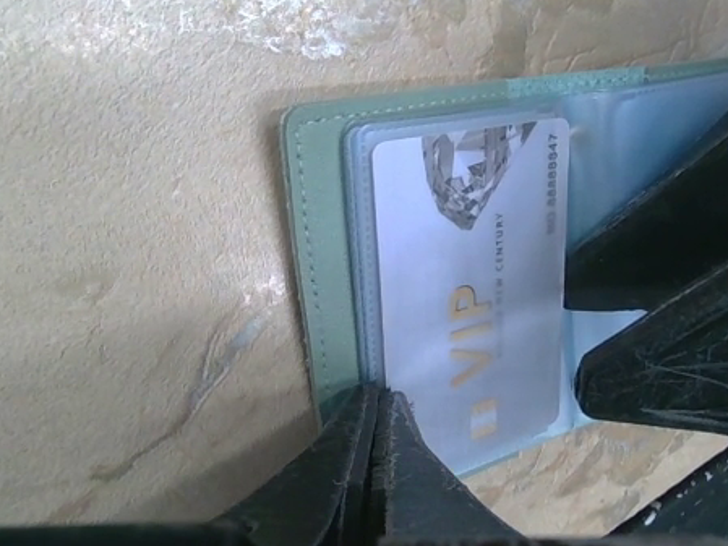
> Now determine: point (x=634, y=507) or point (x=292, y=119), which is farther from the camera? Return JSON.
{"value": "point (x=634, y=507)"}
> Need to know the nearer one: point (x=560, y=149) or point (x=209, y=86). Return JSON.
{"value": "point (x=209, y=86)"}
> need distance point (x=218, y=266) to point (x=560, y=149)
In m, please. Return JSON.
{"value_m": 0.084}
> From this vantage point, how far off is point (x=394, y=125), in m? Return JSON.
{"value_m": 0.132}
> Tell me if point (x=7, y=430) is nearer to the camera than 0.086 metres. Return JSON.
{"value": false}
> In the actual world, point (x=209, y=86) is how far from point (x=634, y=507), in m? Return JSON.
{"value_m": 0.197}
> dist point (x=394, y=125) to point (x=7, y=430), in m? Return JSON.
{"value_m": 0.095}
> Range to point (x=218, y=266), in m? Return JSON.
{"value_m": 0.132}
